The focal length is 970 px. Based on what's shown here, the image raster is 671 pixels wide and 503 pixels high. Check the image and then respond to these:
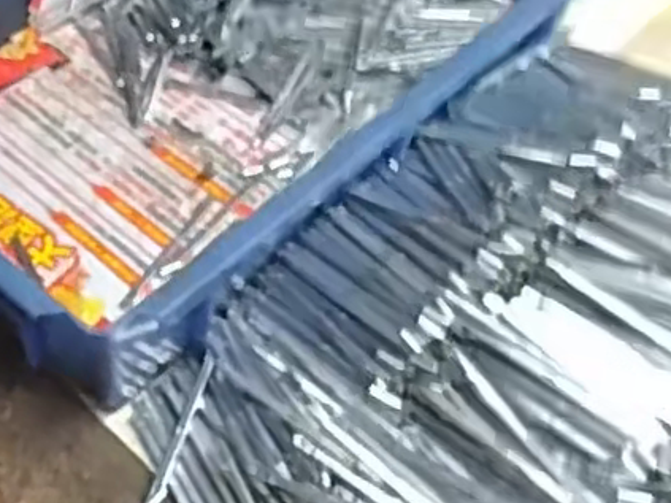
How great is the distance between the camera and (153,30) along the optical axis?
24.92 inches

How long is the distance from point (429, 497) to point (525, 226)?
148mm

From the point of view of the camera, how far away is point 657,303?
489 millimetres

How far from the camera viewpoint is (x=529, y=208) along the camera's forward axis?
0.510 metres

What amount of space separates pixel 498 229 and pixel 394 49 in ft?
0.602

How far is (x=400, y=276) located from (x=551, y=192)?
0.095 meters

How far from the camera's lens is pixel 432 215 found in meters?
0.502

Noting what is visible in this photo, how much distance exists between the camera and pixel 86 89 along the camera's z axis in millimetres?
596

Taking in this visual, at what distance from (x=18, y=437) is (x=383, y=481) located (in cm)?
16.5

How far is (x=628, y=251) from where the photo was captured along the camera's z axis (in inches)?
20.01

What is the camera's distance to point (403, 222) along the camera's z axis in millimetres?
503

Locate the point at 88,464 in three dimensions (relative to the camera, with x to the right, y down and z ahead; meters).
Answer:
(-0.114, 0.098, 0.437)

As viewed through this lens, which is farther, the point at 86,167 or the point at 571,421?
the point at 86,167

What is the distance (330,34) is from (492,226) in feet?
0.673

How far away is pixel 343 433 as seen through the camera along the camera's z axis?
436 mm

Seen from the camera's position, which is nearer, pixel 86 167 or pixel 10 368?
pixel 10 368

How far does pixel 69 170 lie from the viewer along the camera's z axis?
21.79 inches

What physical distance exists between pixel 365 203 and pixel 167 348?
126mm

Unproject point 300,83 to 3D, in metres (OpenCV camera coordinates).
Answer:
(-0.024, -0.103, 0.599)

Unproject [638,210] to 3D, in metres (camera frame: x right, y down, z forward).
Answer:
(0.141, -0.022, 0.530)
